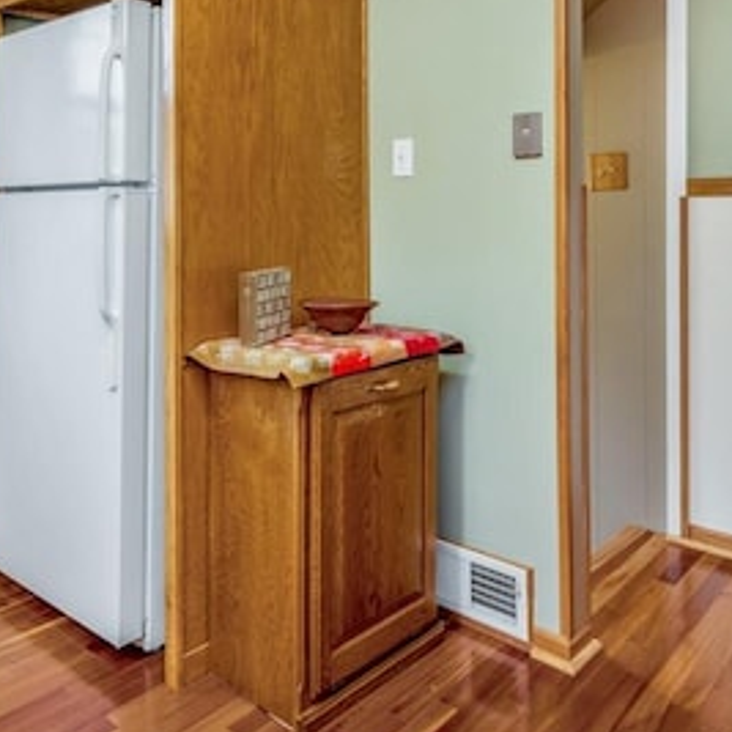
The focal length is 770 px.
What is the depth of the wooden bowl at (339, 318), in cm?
206.6
